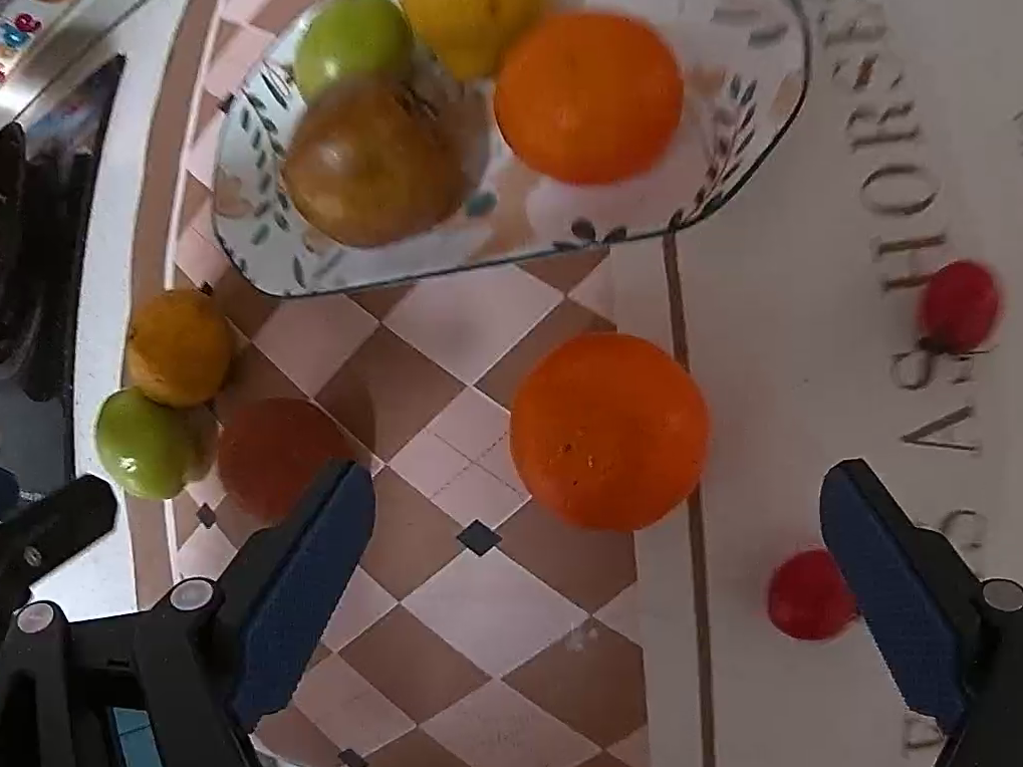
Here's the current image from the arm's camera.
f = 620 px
Would the brownish fruit at pixel x=373, y=174 have to move leftward in the image to sit directly above or below the green apple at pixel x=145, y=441?
yes
If the brownish fruit at pixel x=373, y=174 slides right in the image, does the sideways gap between it and the green apple get smaller?
no
